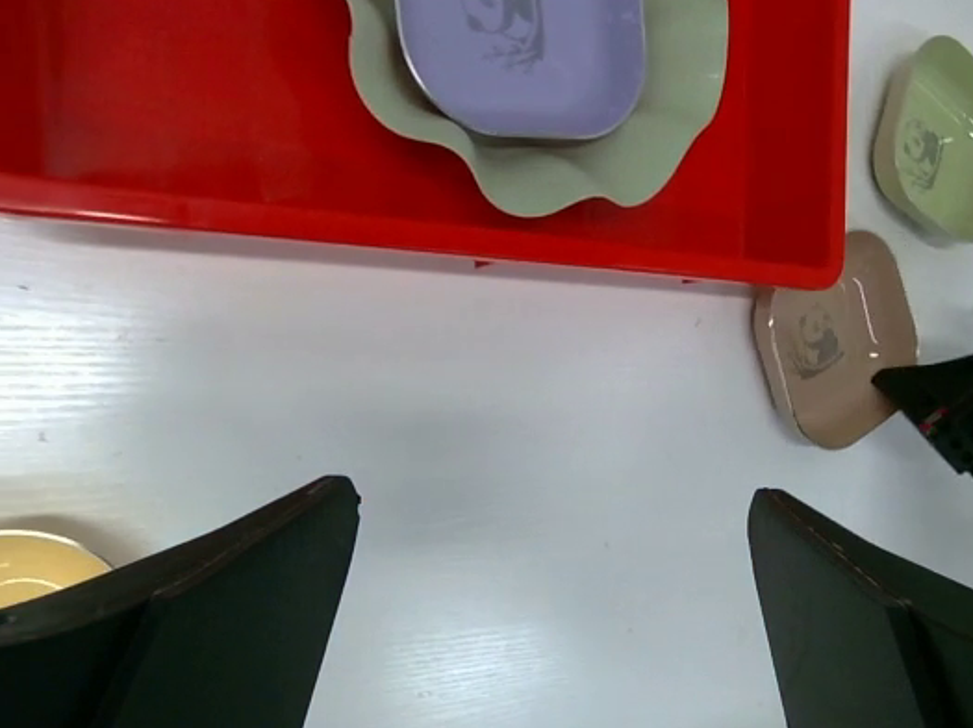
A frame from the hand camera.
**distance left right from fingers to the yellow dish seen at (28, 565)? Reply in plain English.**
Compared with the fingertips, the yellow dish seen at (28, 565) sits off to the side by 226 millimetres left.

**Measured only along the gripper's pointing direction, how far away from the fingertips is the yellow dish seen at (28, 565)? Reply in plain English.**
Moving straight along its axis, the tool tip reaches the level of the yellow dish seen at (28, 565) after 60 millimetres.

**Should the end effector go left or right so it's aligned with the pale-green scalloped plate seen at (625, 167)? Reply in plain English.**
The lateral correction needed for the pale-green scalloped plate is to the right.

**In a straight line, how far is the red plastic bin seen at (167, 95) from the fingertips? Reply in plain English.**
The distance separating the red plastic bin from the fingertips is 303 millimetres.

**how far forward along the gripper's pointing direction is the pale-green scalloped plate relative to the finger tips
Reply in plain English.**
The axial distance from the jaws to the pale-green scalloped plate is 272 millimetres.

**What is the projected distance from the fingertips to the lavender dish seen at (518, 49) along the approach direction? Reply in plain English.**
The remaining forward travel before the fingers are even with the lavender dish seen at (518, 49) is 326 millimetres.

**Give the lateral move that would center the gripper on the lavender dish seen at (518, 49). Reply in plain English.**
The lateral move that lines the hand up with the lavender dish seen at (518, 49) is 30 millimetres left.

